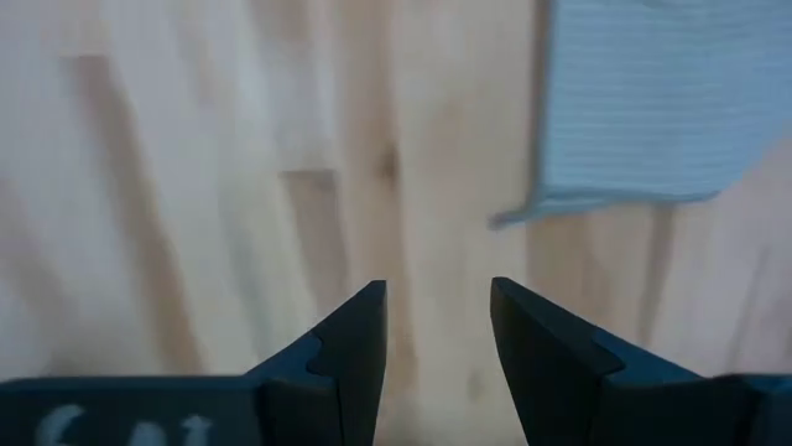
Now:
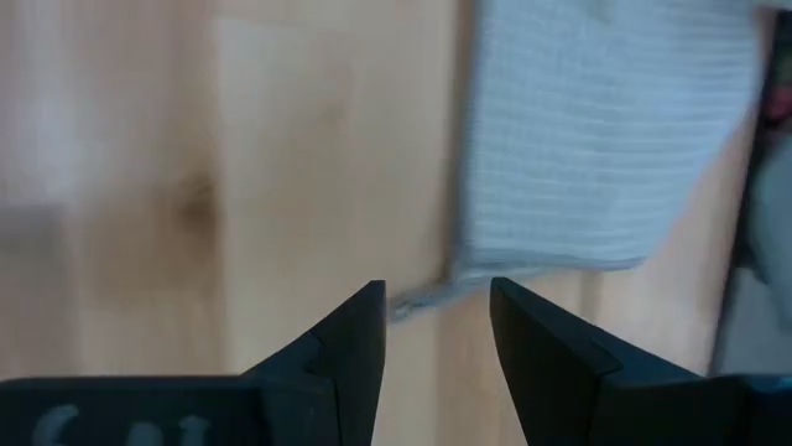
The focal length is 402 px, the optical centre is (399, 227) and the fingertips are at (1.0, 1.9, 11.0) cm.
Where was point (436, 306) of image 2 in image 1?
[524, 221]
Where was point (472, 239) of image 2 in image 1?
[546, 180]
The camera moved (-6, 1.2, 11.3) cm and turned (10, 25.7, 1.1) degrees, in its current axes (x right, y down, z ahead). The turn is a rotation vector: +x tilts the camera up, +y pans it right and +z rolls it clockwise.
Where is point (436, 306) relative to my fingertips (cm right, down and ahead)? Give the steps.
Same point in image 1: (524, 221)
Lens distortion: small
With the camera's turn undone = (524, 221) rotated by (-10, -25.7, -1.1) degrees = (340, 291)
Shift in x = 340 - 436 = -96 px
Pixels from centre = 340 - 399 = -59 px
Depth = (focal length * move right - pixels from centre * move ahead) / shift = (402 * (-6) - (-59) * 11.3) / (-96) = (-2412 - (-666.7)) / (-96) = -1745.3 / (-96) = 18.2 cm
Right of the camera = (x - centre x) * depth / focal length = (436 - 399) * 18.2 / 402 = 1.7 cm
Down from the camera = (y - centre y) * depth / focal length = (306 - 227) * 18.2 / 402 = 3.6 cm
Offset = (right, down, depth) - fingertips = (1.7, 3.6, 18.2) - (1.0, 1.9, 11.0) = (0.7, 1.7, 7.2) cm
Is that point where the fingertips would close? no
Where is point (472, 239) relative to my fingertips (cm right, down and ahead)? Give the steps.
Same point in image 1: (546, 180)
Lens distortion: small
With the camera's turn undone = (546, 180) rotated by (-10, -25.7, -1.1) degrees = (359, 251)
Shift in x = 359 - 472 = -113 px
Pixels from centre = 359 - 399 = -40 px
Depth = (focal length * move right - pixels from centre * move ahead) / shift = (402 * (-6) - (-40) * 11.3) / (-113) = (-2412 - (-452)) / (-113) = -1960 / (-113) = 17.3 cm
Right of the camera = (x - centre x) * depth / focal length = (472 - 399) * 17.3 / 402 = 3.1 cm
Down from the camera = (y - centre y) * depth / focal length = (239 - 227) * 17.3 / 402 = 0.5 cm
Offset = (right, down, depth) - fingertips = (3.1, 0.5, 17.3) - (1.0, 1.9, 11.0) = (2.1, -1.4, 6.3) cm
Is that point where the fingertips would close? no
